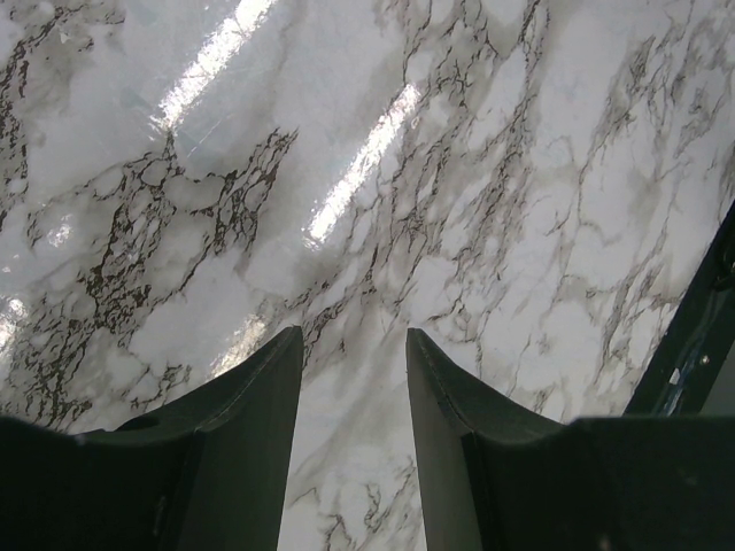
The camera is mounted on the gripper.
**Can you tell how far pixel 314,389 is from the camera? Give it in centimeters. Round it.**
24 cm

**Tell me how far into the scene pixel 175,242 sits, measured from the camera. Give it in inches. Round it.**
8 in

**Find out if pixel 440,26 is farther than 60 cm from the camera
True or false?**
false

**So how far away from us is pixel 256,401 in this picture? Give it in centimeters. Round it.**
9 cm

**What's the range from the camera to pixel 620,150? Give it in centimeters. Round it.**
34 cm

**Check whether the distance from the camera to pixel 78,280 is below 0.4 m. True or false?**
true

